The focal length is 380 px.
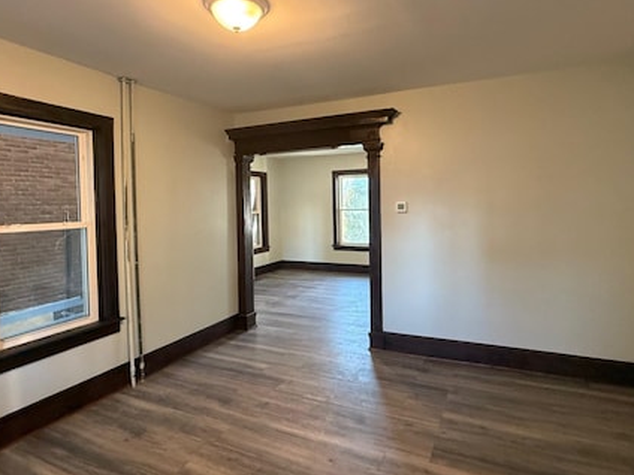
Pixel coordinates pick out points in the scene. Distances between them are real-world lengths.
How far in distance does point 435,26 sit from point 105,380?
134 inches

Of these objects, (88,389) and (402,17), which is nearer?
(402,17)

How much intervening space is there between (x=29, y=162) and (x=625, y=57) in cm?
436

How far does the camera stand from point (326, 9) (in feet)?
6.31

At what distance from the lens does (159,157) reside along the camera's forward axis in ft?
10.9

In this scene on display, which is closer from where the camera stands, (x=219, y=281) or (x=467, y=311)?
(x=467, y=311)

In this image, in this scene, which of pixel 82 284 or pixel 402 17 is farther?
pixel 82 284

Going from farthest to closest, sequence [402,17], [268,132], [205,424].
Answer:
[268,132]
[205,424]
[402,17]

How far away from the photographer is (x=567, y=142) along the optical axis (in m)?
2.99

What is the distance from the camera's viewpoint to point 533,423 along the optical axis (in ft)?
8.30

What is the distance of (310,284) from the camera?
6864mm

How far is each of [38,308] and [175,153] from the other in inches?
65.4

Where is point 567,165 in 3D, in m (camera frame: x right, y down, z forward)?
(2.02, -0.60, 3.01)

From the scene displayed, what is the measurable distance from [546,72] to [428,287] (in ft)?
6.78

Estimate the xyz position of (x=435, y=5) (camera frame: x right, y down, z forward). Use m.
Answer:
(0.62, -1.22, 1.89)

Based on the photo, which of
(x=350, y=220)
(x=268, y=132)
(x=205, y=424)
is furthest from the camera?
(x=350, y=220)

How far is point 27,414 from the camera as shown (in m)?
2.48

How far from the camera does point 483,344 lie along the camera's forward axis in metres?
3.40

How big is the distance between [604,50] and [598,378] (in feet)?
8.13

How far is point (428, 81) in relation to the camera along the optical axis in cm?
321

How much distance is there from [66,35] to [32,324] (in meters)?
1.92

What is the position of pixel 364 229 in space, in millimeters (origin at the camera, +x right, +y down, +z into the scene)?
(988, -207, 7875)

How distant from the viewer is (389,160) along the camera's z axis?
11.9 feet
